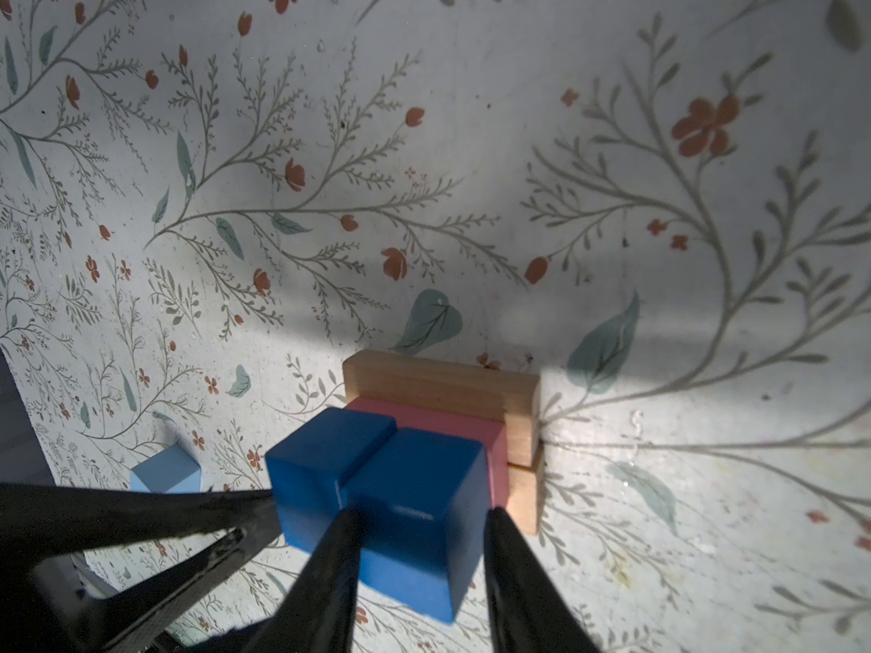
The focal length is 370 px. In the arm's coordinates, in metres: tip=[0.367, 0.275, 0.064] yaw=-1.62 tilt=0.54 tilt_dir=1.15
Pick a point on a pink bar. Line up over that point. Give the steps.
Pink bar: at (462, 420)
Spot straight below the gripper: (419, 527)
Offset right in the picture: about -0.003 m
Offset up in the picture: about 0.011 m
Picture right, in the arm's axes = (cos(yaw), sin(yaw)) = (cos(-1.62), sin(-1.62)) = (-0.049, -0.999)
Picture up, in the arm's axes = (-sin(yaw), cos(yaw)) = (0.999, -0.049)
Move = offset right * picture right + offset up * picture up = -0.003 * (-0.049, -0.999) + 0.011 * (0.999, -0.049) = (0.011, 0.002) m
New position = tip + move = (0.367, 0.275) + (0.011, 0.002) = (0.378, 0.277) m
Length of the move = sqrt(0.011^2 + 0.002^2) = 0.011 m
Lined up before moving (within 0.02 m)? 0.011 < 0.02, so yes
